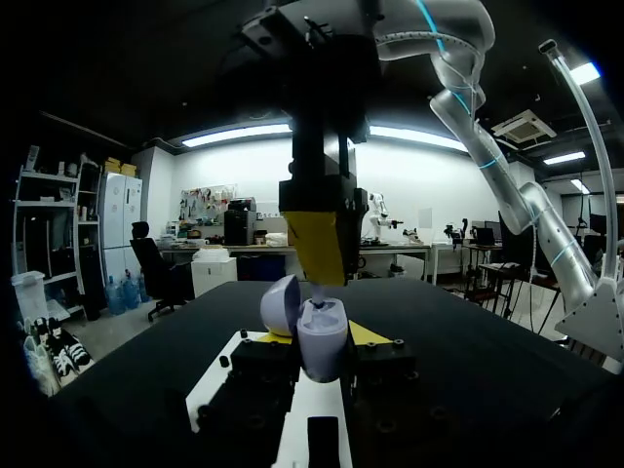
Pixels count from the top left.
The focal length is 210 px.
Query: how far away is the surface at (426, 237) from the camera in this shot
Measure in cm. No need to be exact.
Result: 247
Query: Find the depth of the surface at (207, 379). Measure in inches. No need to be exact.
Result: 7
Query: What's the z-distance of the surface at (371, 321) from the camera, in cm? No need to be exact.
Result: 37
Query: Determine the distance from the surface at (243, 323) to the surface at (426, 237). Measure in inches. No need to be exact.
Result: 102
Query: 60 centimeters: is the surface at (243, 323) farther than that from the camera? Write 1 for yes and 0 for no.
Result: 0
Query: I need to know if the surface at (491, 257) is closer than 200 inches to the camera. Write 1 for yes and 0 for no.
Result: 1
